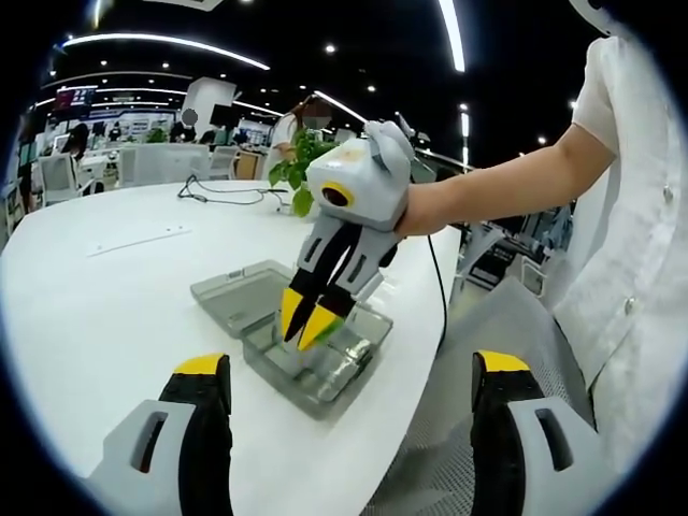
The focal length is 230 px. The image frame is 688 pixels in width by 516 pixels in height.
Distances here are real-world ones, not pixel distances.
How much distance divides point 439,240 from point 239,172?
4483mm

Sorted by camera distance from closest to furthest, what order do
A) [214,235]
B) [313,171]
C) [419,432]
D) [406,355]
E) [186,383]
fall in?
[186,383], [313,171], [419,432], [406,355], [214,235]

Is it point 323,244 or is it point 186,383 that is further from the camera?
point 323,244

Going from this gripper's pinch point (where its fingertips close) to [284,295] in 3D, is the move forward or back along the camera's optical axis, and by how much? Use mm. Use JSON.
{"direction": "forward", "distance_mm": 85}

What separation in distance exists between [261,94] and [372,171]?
6.131m

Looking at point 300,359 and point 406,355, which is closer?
point 300,359

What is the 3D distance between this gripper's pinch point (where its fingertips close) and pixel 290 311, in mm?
96

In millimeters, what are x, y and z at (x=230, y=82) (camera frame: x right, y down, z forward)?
(-2874, -4245, 3694)

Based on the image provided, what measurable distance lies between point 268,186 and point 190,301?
0.999 m

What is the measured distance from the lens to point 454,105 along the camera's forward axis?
10.899ft

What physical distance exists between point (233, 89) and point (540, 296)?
22.618ft

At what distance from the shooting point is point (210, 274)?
332 mm

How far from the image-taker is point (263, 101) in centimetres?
439.5

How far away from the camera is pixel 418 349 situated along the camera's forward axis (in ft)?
1.026

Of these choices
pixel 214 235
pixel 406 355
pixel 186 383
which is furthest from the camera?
pixel 214 235

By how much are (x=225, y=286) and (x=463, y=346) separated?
362 millimetres

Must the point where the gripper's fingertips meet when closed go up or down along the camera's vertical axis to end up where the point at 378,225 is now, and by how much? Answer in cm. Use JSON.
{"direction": "up", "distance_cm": 8.5}

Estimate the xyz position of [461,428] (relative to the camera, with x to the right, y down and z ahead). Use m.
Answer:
(0.123, 0.188, 0.171)

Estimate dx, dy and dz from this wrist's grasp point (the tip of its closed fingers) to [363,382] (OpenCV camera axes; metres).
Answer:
(0.014, 0.089, 0.123)

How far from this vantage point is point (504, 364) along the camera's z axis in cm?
7.7

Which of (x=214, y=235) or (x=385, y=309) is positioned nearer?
(x=385, y=309)

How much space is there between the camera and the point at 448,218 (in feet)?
0.739

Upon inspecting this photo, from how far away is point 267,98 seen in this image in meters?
4.369

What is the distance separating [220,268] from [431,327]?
1.290 ft

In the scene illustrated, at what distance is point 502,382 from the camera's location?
0.216 feet

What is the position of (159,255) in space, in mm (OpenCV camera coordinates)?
(-362, -3, 322)

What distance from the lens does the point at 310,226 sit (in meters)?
0.702
